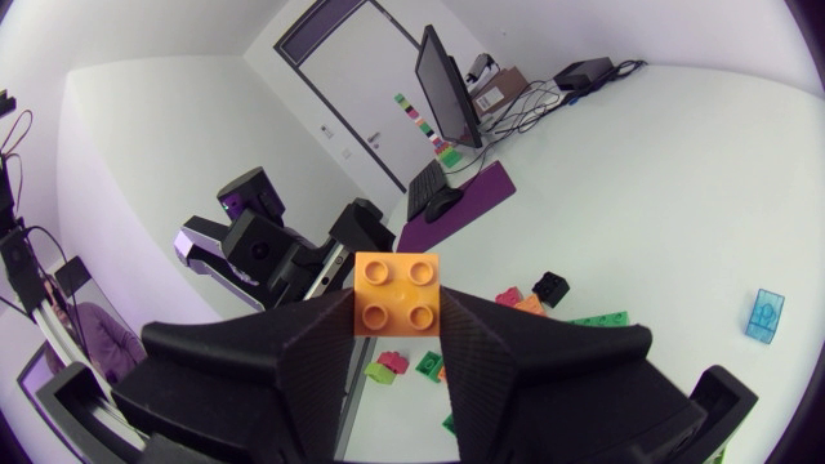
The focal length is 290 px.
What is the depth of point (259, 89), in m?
2.320
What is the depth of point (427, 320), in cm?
10.2
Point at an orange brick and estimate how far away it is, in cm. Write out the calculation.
Position in the image: (396, 276)
Edges: (397, 254), (397, 335)
Apparent size = 335 - 254 = 81 px
Real size ≈ 3.1 cm
Distance from the camera = focal length * real size / apparent size = 290 * 3.1 / 81 = 11.1 cm
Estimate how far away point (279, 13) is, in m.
2.188
